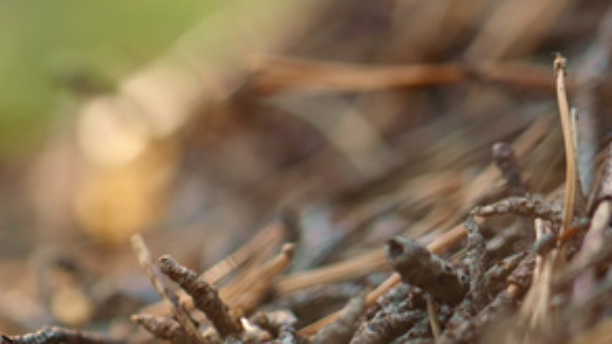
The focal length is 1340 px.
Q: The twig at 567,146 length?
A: 2.5 centimeters
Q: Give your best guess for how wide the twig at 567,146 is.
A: 0.2 centimeters
